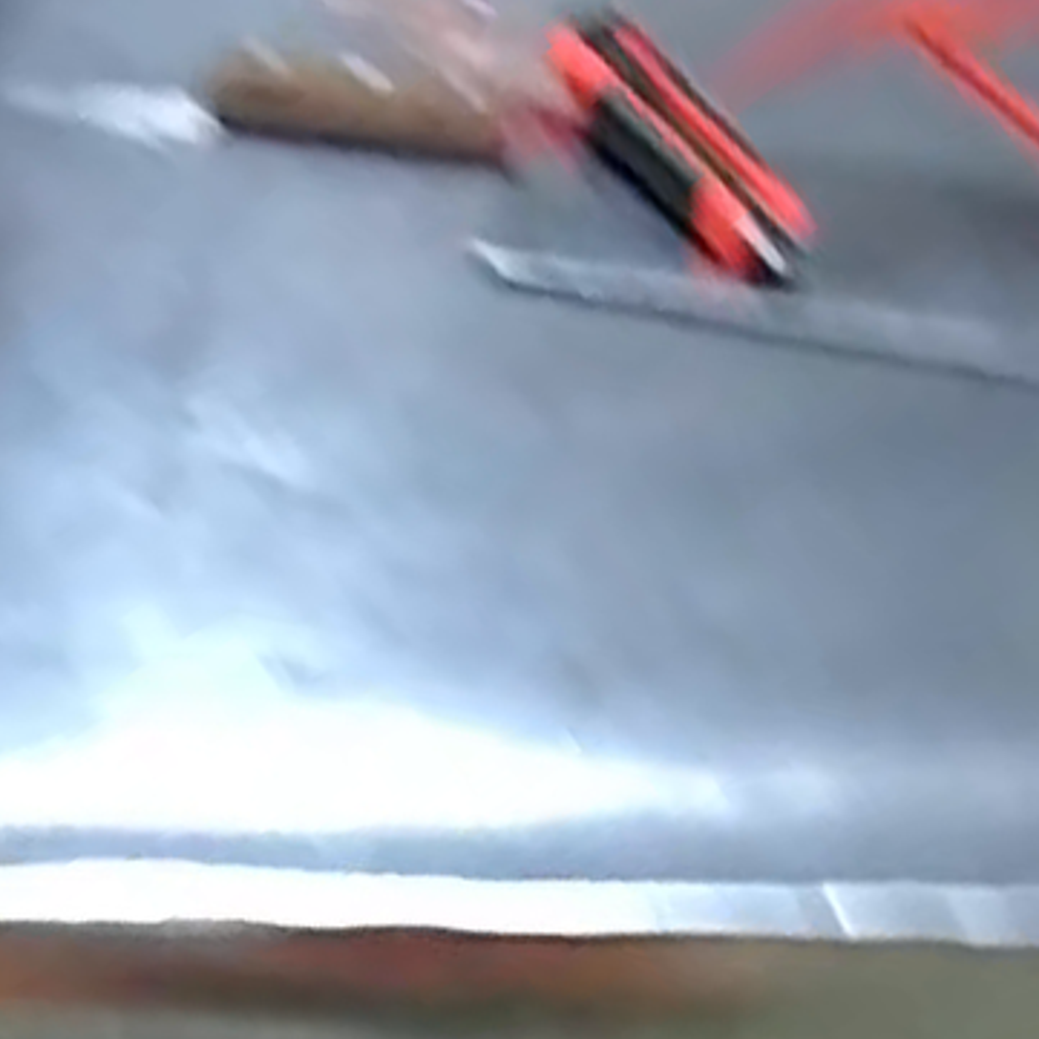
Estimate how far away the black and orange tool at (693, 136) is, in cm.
67.0
